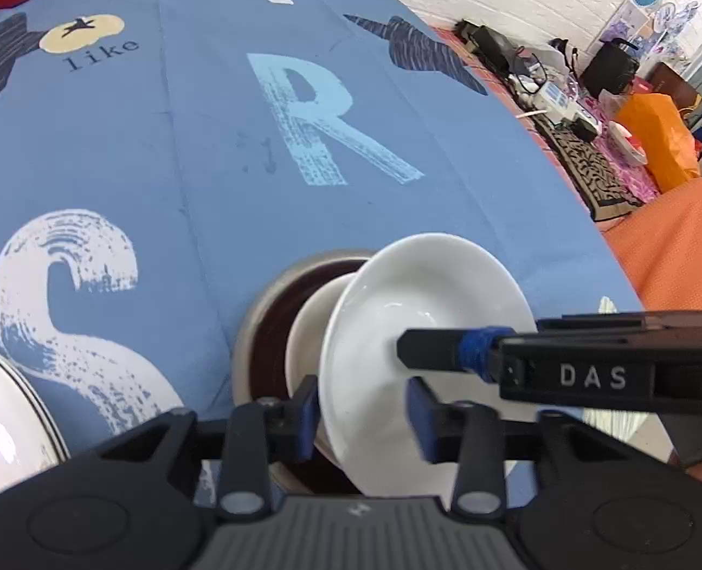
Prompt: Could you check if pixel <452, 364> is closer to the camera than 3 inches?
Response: no

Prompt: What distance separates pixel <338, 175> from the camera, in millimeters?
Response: 318 millimeters

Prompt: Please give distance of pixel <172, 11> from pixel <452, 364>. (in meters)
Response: 0.52 meters

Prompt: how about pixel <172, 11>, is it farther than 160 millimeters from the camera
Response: yes

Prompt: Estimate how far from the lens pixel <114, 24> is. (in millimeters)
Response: 340 millimeters

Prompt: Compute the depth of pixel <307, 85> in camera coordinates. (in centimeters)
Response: 37 centimeters

